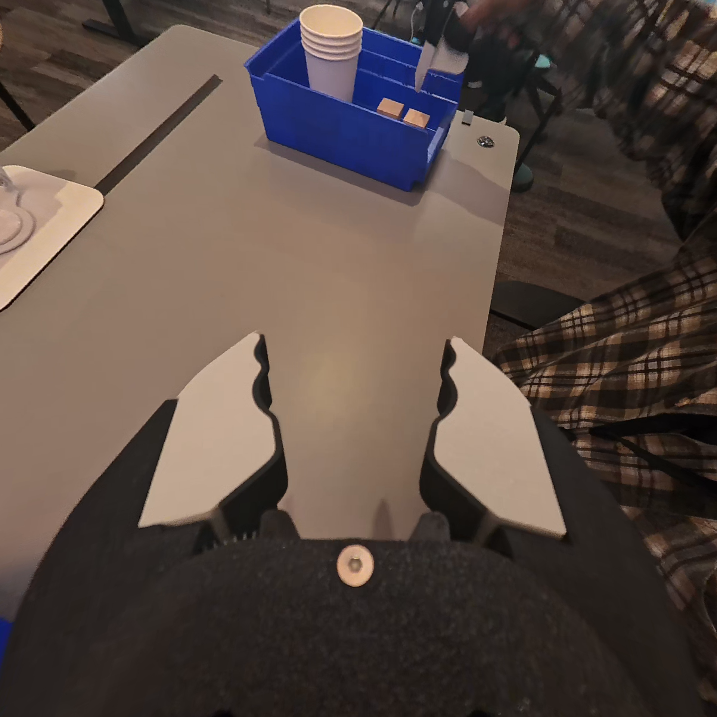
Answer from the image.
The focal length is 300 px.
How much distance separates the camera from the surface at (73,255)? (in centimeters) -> 39.2 centimeters
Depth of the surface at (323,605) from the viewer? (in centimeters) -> 4.5 centimeters
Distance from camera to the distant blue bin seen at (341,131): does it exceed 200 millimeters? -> Yep
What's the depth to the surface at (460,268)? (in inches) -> 17.8 inches
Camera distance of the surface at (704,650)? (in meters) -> 0.197 meters
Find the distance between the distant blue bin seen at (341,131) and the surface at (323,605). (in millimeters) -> 556 millimeters
